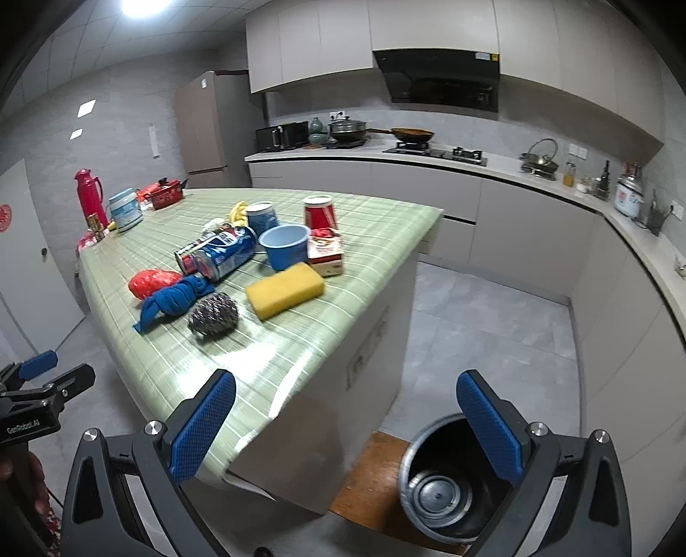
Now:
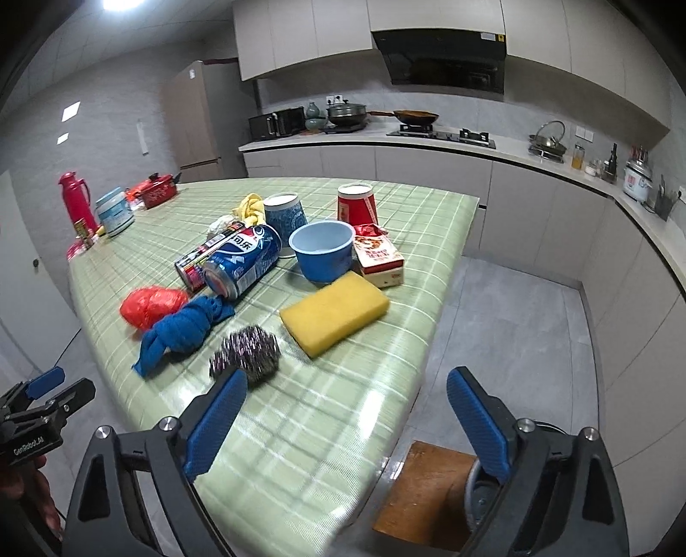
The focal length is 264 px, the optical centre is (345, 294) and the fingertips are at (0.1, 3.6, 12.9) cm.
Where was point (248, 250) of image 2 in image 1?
[229, 244]
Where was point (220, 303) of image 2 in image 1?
[205, 282]
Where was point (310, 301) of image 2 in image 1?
[266, 281]
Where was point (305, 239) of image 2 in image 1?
[272, 237]
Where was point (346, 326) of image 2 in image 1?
[288, 298]
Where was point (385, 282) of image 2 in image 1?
[328, 271]
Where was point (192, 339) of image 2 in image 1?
[180, 305]
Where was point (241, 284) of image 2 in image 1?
[221, 269]
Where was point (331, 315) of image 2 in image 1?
[278, 290]
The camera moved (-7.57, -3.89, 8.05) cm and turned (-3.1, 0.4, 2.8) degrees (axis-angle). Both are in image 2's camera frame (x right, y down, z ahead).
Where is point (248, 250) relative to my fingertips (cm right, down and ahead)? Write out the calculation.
Same point in image 1: (229, 244)
Lens distortion: too large to triangulate
Depth by eye ≈ 31.1 cm
Right of the camera ≈ -12.1 cm
Down from the camera ≈ -5.6 cm
Offset = (right, down, depth) − fingertips = (-12.1, -5.6, 31.1) − (0.1, 3.6, 12.9) = (-12.2, -9.2, 18.2) cm
Between the fingers? no
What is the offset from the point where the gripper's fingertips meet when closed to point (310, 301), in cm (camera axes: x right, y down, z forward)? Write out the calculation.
Same point in image 1: (266, 281)
Lens distortion: too large to triangulate
Depth by eye ≈ 26.8 cm
Right of the camera = (x − centre x) × depth / focal length = (310 − 345) × 26.8 / 264 = -3.6 cm
Down from the camera = (y − centre y) × depth / focal length = (301 − 294) × 26.8 / 264 = 0.7 cm
Offset = (right, down, depth) − fingertips = (-3.6, 0.7, 26.8) − (0.1, 3.6, 12.9) = (-3.7, -2.9, 13.9) cm
Between the fingers? no
